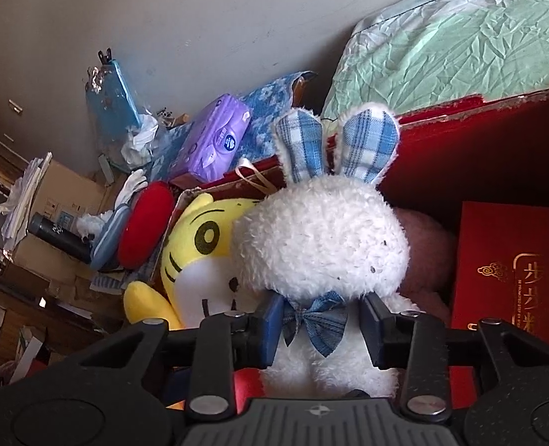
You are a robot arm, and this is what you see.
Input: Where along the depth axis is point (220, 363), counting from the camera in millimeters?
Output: The depth is 74 mm.
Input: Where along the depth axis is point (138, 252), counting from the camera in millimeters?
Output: The depth is 604 mm.
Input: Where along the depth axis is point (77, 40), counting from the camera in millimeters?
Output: The depth is 806 mm.
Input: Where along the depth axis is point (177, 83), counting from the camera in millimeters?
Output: The depth is 851 mm.
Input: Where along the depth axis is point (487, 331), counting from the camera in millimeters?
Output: The depth is 76 mm.
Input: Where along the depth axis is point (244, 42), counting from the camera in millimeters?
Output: The depth is 667 mm.
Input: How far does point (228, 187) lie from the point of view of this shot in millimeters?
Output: 261 mm or so.
